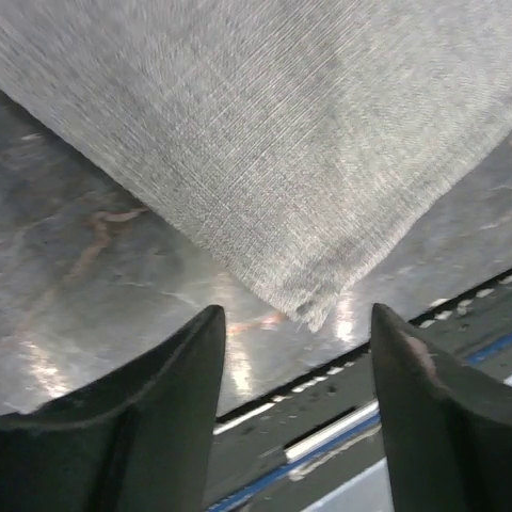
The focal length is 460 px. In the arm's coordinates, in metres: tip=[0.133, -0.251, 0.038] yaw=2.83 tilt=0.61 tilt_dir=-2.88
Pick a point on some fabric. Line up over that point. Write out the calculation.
Fabric: pixel (289, 117)
Spot straight below the gripper: (251, 266)
Gap right in the picture ≈ 0.015 m
Gap up in the picture ≈ 0.053 m
Picture right, in the arm's axes = (cos(yaw), sin(yaw)) = (cos(2.83), sin(2.83)) = (-0.952, 0.307)
Picture up, in the arm's axes = (-sin(yaw), cos(yaw)) = (-0.307, -0.952)
Move = gap right * picture right + gap up * picture up = 0.015 * (-0.952, 0.307) + 0.053 * (-0.307, -0.952) = (-0.031, -0.046) m
Target = tip + move = (0.133, -0.251) + (-0.031, -0.046) = (0.102, -0.297) m
Distance to move = sqrt((-0.031)^2 + (-0.046)^2) = 0.055 m
Already lined up (within 0.02 m)? 0.055 >= 0.02, so no
